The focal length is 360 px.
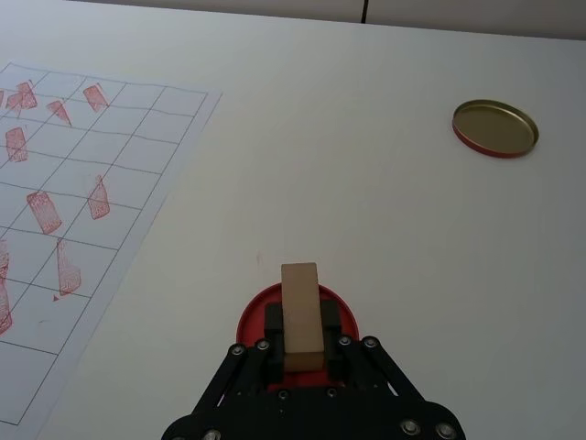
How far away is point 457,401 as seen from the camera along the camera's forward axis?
180 mm

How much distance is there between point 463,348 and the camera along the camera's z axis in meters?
0.196

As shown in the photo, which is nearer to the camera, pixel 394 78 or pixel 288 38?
pixel 394 78

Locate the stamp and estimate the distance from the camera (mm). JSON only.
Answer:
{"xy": [301, 313], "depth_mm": 163}

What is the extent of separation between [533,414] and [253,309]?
0.151 metres

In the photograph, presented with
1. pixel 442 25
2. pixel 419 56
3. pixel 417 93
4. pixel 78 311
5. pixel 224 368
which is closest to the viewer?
pixel 224 368

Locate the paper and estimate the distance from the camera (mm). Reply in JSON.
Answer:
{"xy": [92, 211], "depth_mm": 245}

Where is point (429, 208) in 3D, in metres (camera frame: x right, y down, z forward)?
(0.095, -0.008, 0.249)

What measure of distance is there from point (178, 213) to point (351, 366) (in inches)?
6.20

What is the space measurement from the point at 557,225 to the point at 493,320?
9.3 cm

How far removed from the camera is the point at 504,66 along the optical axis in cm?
33.7

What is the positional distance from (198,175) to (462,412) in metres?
0.217

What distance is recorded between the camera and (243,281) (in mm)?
218

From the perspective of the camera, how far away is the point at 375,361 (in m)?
0.144

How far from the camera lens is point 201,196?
25.3cm

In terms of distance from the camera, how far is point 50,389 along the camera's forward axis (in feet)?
0.601

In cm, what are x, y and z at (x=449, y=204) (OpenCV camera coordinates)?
(10.9, -1.1, 25.1)

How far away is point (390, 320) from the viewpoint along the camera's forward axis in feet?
0.671

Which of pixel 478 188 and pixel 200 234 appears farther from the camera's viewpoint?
pixel 478 188
